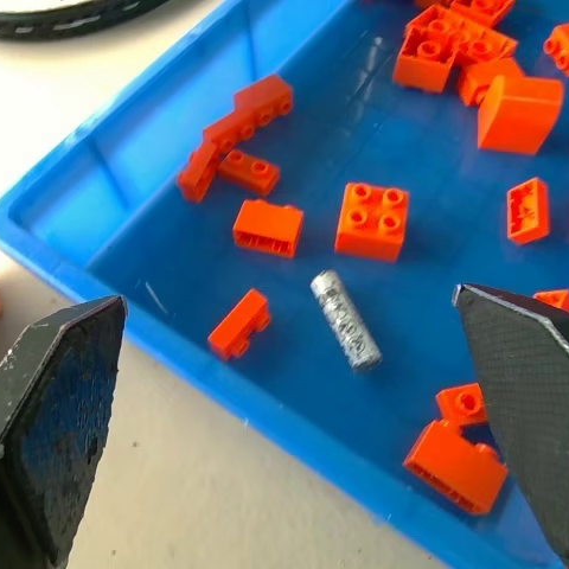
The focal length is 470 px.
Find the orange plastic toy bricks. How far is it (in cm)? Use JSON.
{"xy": [371, 221], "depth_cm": 21.6}
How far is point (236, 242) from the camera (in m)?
0.234
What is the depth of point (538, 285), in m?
0.211
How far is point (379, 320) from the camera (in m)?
0.209
